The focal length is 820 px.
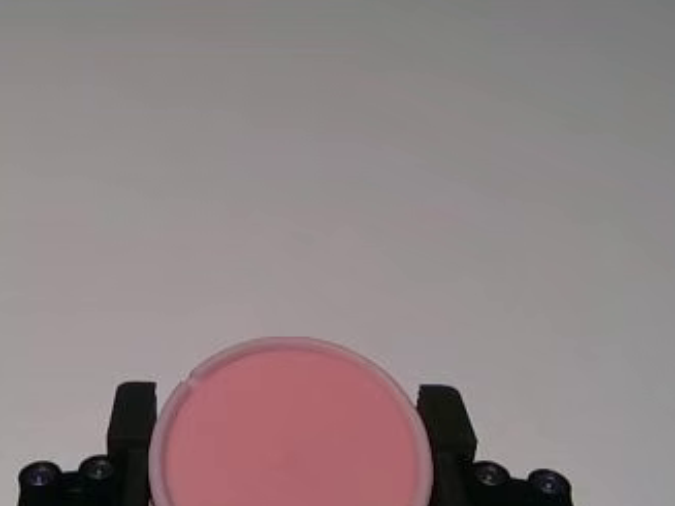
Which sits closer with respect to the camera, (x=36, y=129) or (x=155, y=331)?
(x=155, y=331)

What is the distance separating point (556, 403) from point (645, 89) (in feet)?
0.439

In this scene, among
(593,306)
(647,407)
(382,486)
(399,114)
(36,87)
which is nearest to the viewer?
(382,486)

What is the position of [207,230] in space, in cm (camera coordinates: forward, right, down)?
(29.3, -4.7, -0.8)

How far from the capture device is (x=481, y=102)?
1.049 ft

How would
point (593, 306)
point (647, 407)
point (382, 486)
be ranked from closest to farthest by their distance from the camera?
point (382, 486)
point (647, 407)
point (593, 306)

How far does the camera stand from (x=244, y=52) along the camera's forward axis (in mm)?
345

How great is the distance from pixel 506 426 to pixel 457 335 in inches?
1.31

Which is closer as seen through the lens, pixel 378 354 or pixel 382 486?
pixel 382 486

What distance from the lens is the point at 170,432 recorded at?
15.4cm

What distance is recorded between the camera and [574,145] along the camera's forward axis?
0.305 m

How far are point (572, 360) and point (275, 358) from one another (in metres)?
0.123

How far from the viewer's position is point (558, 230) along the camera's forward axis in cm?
28.4

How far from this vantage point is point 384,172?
0.303 metres

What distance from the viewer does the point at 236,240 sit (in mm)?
289

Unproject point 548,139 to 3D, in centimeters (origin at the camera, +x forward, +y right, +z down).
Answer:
(30.7, 7.4, -4.0)

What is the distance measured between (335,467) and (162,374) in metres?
0.121

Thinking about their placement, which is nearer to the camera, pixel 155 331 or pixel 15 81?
pixel 155 331

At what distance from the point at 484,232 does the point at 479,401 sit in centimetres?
6.3

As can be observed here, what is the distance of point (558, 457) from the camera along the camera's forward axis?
0.239 meters

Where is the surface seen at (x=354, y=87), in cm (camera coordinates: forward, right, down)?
(32.9, 0.5, -6.4)

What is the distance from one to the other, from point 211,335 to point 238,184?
0.212ft

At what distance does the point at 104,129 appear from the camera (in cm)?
32.6
